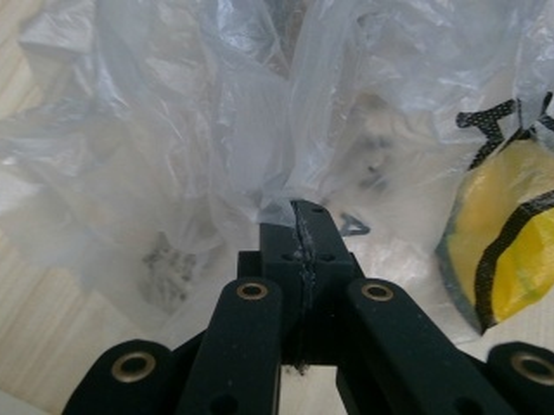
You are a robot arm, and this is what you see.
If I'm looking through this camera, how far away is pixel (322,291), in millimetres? 82
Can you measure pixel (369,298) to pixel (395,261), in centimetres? 10
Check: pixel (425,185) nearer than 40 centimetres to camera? yes
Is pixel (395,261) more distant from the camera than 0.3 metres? no
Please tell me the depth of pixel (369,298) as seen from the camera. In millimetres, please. 73
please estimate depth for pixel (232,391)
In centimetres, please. 5
